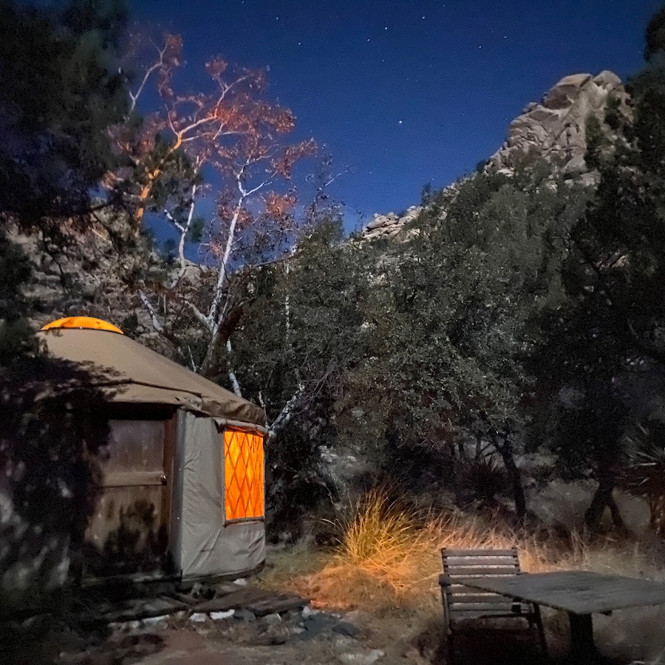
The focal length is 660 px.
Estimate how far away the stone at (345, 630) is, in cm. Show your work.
Edge pixels: (332, 627), (359, 633)
True size ≈ 21.2 cm
Size in pixels = sqrt((359 - 332)^2 + (633 - 627)^2) = 28 px
Distance from the camera = focal length * true size / size in pixels = 660 * 21.2 / 28 = 499.7 cm
